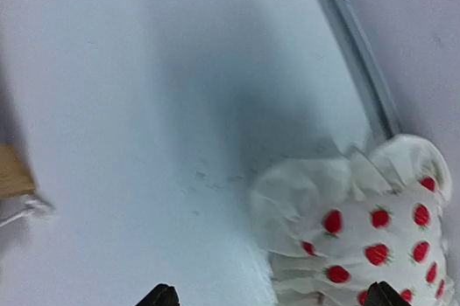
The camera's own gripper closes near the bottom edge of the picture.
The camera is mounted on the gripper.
Project the fingertip-to-white strawberry-print ruffled duvet seen at (345, 224) vector onto the approach axis: how long is it? (Unit: cm) Number only. 10.2
Tell me the sideways offset of the white strawberry-print ruffled duvet seen at (345, 224) relative to the end effector. (Unit: cm) Number only. Count right as positive. 5.4
